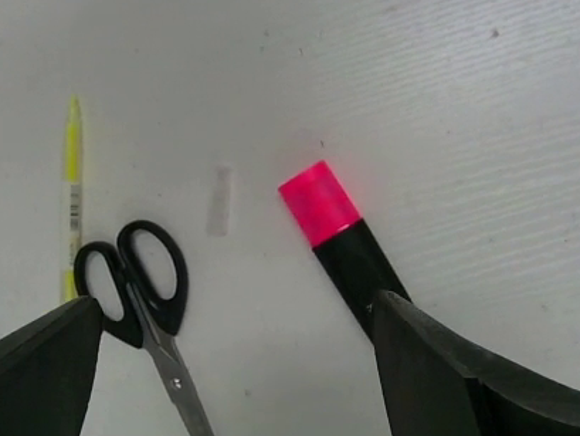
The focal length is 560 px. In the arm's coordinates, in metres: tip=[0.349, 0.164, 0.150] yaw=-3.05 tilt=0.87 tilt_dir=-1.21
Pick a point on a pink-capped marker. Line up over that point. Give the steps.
Pink-capped marker: pixel (348, 252)
Going straight down, the gripper lands at: (321, 265)
Gap right in the picture ≈ 0.013 m
Gap up in the picture ≈ 0.006 m
Picture right, in the arm's axes = (cos(yaw), sin(yaw)) = (cos(-3.05), sin(-3.05)) = (-0.996, -0.091)
Picture up, in the arm's axes = (-sin(yaw), cos(yaw)) = (0.091, -0.996)
Move = gap right × picture right + gap up × picture up = 0.013 × (-0.996, -0.091) + 0.006 × (0.091, -0.996) = (-0.012, -0.007) m
Target = tip + move = (0.349, 0.164) + (-0.012, -0.007) = (0.337, 0.157) m
Distance to move = √((-0.012)² + (-0.007)²) = 0.014 m
Lined up before the move (within 0.02 m)? 0.014 < 0.02, so yes
